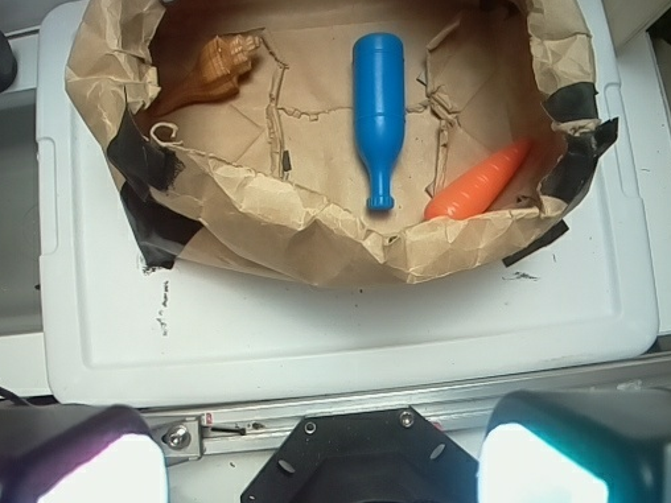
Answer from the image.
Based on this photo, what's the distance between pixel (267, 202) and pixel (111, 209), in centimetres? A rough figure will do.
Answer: approximately 17 centimetres
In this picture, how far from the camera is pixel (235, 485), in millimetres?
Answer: approximately 273 millimetres
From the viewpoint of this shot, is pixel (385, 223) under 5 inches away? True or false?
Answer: false
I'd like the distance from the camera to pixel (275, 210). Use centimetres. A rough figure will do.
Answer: approximately 19 centimetres
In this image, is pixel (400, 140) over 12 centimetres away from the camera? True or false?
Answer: true
